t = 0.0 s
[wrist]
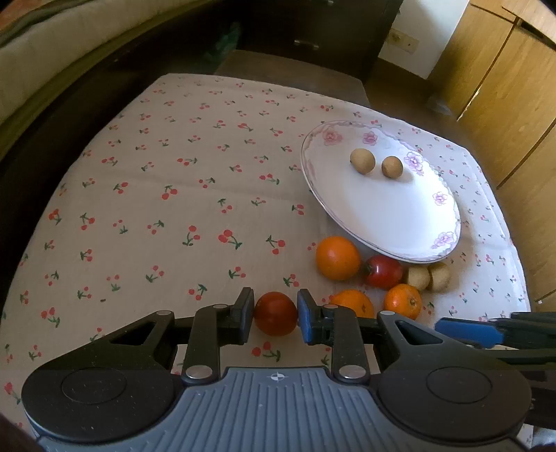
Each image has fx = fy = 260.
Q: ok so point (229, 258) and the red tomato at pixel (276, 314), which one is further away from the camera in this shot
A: Point (229, 258)
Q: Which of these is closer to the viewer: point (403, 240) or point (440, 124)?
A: Point (403, 240)
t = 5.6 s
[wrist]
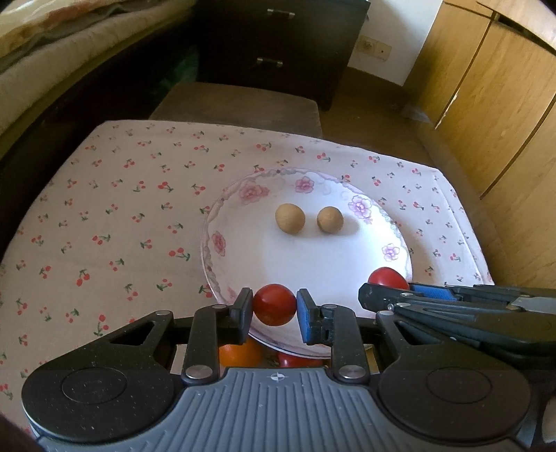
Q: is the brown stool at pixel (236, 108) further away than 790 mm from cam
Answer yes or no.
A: No
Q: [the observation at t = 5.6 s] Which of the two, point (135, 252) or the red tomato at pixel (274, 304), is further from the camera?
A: Point (135, 252)
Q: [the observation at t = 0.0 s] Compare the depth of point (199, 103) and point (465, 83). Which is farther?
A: Point (465, 83)
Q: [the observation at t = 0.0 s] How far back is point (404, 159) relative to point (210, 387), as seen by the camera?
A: 231 mm
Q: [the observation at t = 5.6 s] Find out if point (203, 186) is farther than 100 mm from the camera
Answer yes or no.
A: Yes
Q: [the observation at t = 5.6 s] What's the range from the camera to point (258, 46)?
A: 727 mm
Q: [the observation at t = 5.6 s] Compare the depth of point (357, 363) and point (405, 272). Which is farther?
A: Point (405, 272)
